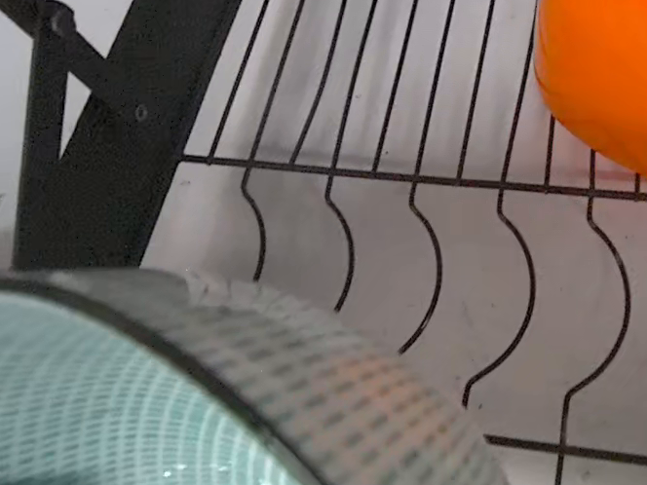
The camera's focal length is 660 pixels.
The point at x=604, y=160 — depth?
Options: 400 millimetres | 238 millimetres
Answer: 238 millimetres
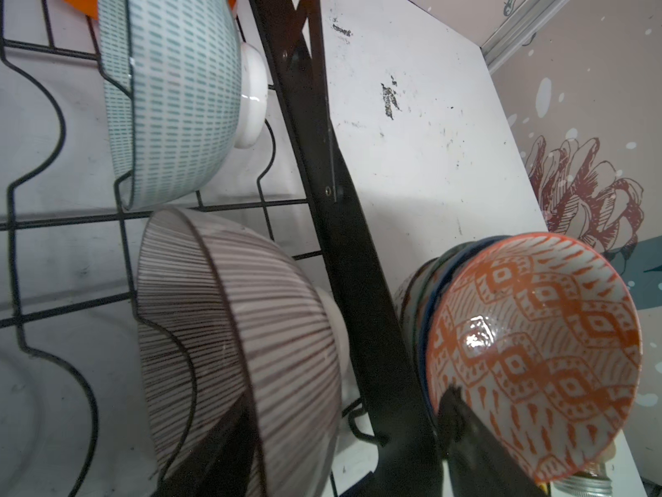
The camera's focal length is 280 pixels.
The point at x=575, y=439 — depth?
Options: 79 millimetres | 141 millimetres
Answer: 141 millimetres
